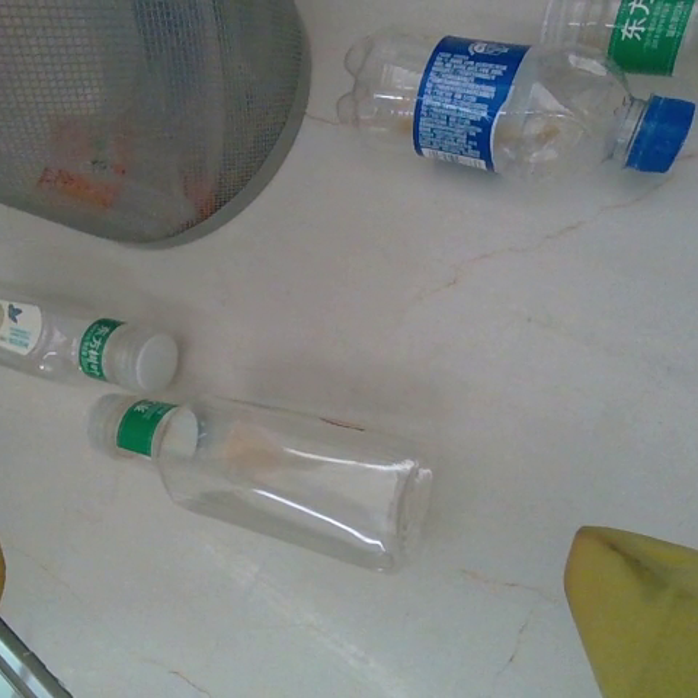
If you're looking at the blue cap @ (665, 127) in the image and want to look at the blue-capped bottle @ (522, 112) next, which way do you shift your gaze, left or right? Format: JSON
=> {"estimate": "left"}
Does moving the blue cap @ (665, 127) a short way to the left in the image take it farther from the blue-capped bottle @ (522, 112)? Format: JSON
=> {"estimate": "no"}
